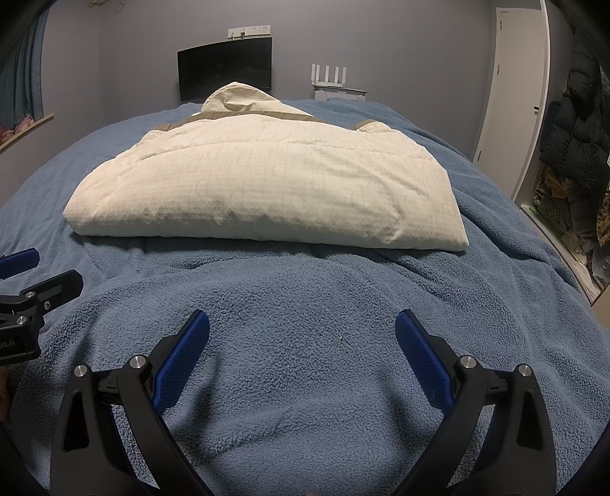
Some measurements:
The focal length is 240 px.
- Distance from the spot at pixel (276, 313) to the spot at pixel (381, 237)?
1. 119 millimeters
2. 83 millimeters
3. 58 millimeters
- 1
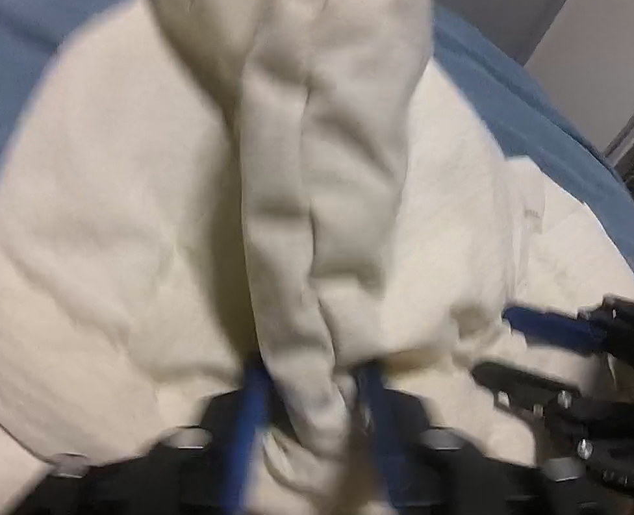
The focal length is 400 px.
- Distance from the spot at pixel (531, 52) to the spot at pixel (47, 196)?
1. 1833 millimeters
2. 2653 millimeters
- 2
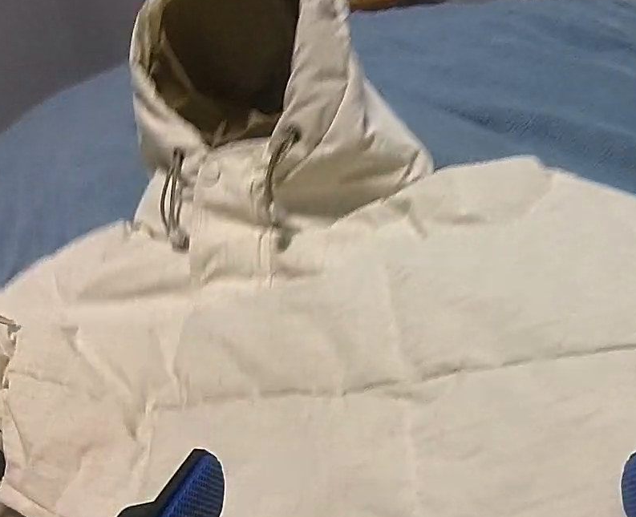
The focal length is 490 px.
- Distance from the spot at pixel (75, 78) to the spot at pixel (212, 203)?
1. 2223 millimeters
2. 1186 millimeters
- 1
